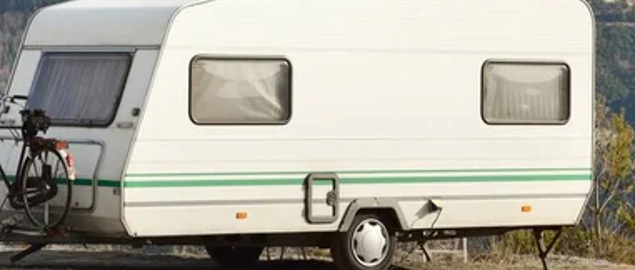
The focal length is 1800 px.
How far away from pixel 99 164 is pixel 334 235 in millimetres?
2073

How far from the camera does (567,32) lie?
49.8 ft

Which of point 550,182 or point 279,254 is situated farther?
point 279,254

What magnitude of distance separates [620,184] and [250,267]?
718 inches

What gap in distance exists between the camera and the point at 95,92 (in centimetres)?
1345

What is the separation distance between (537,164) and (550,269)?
1.78m

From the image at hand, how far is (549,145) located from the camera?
1502 centimetres

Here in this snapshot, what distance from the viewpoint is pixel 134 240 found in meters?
13.2

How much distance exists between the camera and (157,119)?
13032 millimetres

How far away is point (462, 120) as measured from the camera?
14560 millimetres

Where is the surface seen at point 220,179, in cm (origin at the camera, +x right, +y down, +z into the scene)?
(-72, 33, 1339)

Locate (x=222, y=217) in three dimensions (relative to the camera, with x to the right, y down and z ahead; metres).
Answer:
(-0.71, 0.62, 13.47)

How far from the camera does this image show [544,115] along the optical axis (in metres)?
15.1

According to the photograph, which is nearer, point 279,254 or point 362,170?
point 362,170

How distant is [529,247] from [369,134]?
25.2 ft

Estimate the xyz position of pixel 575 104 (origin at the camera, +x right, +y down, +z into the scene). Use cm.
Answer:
(218, -26, 1525)

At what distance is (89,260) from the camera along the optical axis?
1532 cm

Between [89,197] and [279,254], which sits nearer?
[89,197]

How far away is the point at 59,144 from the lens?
13174 mm

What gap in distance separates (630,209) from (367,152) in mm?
19796

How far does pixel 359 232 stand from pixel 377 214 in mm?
268
